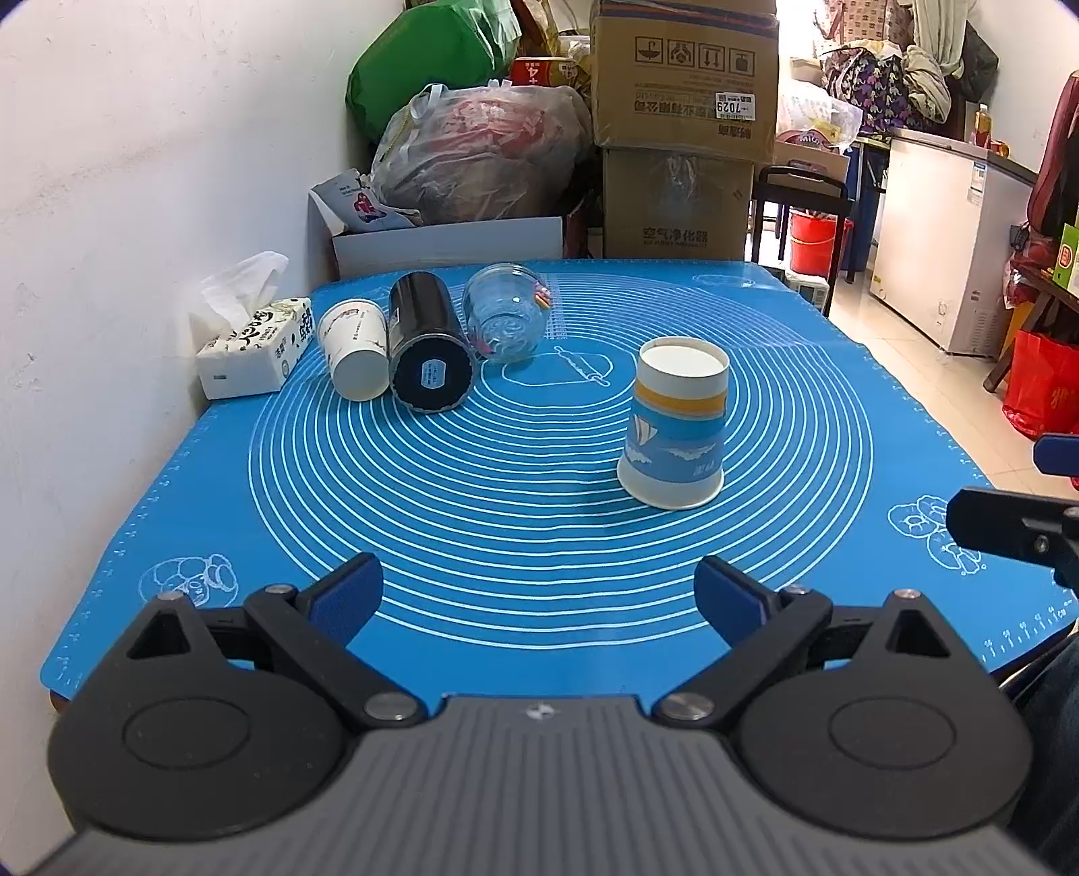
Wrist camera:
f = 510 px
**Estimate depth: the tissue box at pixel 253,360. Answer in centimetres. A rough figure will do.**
Approx. 41 centimetres.

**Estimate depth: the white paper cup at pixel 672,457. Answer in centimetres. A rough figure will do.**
Approx. 28 centimetres.

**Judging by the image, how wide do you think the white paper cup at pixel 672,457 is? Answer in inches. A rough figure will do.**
Approx. 2 inches.

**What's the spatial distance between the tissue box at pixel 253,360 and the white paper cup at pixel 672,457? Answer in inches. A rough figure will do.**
Approx. 15 inches.

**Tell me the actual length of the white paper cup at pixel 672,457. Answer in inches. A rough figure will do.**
Approx. 4 inches.

